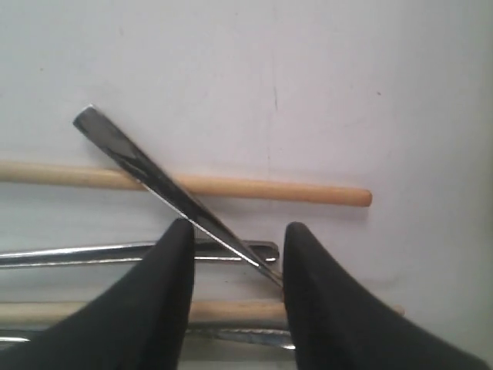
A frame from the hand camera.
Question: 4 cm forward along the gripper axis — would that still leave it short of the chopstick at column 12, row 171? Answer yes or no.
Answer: no

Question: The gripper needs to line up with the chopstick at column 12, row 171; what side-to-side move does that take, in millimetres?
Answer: Best guess: 81 mm left.

